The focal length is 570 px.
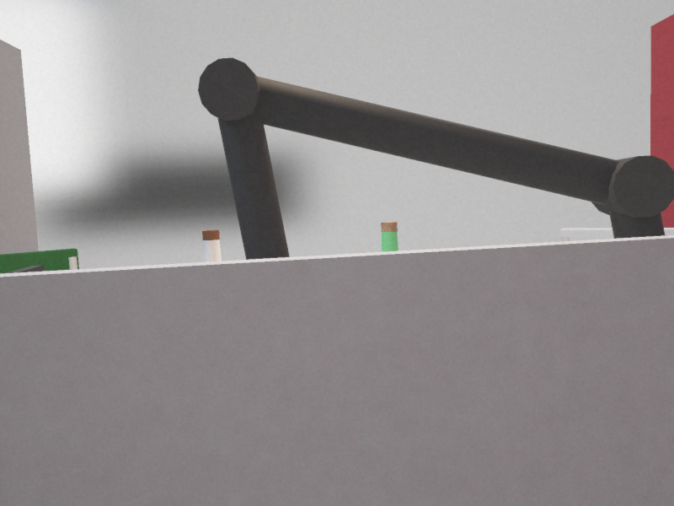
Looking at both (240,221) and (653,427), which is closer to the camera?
(653,427)

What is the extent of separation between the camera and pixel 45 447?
31.9 centimetres

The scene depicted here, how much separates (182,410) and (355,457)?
0.359 feet

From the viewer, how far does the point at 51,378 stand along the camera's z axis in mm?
317

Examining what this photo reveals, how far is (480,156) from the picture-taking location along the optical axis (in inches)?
28.42

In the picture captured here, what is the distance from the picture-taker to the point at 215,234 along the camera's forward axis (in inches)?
39.74

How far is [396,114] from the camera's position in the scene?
72.9 cm

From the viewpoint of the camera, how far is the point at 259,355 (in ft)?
1.100

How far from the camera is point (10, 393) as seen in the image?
314mm

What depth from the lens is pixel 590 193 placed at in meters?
0.727

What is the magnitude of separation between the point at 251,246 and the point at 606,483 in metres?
0.498

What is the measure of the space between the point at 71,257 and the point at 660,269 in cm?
205.5

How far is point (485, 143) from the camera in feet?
2.363

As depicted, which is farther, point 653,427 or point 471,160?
point 471,160

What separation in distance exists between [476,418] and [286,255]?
0.443m

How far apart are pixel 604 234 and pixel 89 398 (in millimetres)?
1918

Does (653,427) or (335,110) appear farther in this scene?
(335,110)

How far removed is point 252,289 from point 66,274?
0.103 meters

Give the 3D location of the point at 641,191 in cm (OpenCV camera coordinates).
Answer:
(37.8, -7.6, 70.3)

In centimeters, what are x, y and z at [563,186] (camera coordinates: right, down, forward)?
(29.1, -8.5, 72.8)

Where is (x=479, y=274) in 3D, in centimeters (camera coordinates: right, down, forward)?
(8.9, 1.3, 35.4)
